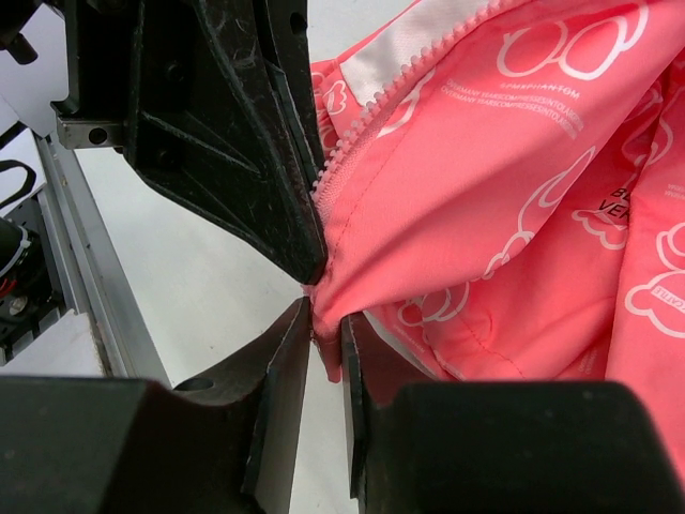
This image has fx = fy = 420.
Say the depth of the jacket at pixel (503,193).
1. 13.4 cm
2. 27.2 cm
1
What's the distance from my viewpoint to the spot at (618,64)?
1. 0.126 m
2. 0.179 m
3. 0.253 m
1
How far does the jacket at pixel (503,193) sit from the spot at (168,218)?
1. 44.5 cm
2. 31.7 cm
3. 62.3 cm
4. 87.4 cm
2
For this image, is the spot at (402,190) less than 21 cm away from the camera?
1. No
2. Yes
2
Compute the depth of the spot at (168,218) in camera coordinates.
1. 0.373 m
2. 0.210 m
1
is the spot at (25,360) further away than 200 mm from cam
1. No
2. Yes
2
